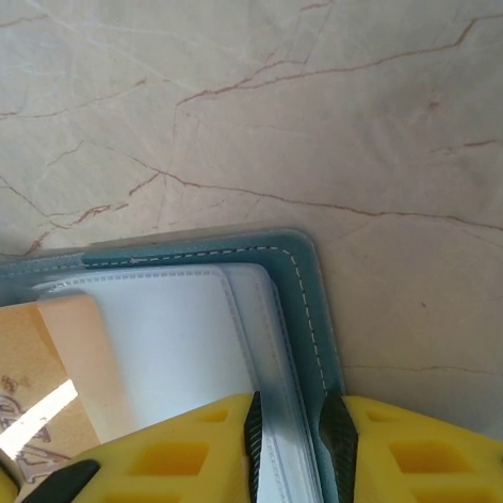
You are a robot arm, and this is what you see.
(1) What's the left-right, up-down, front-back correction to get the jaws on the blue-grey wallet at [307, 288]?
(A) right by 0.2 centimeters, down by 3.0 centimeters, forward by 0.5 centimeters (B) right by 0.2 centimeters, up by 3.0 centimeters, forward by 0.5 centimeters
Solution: B
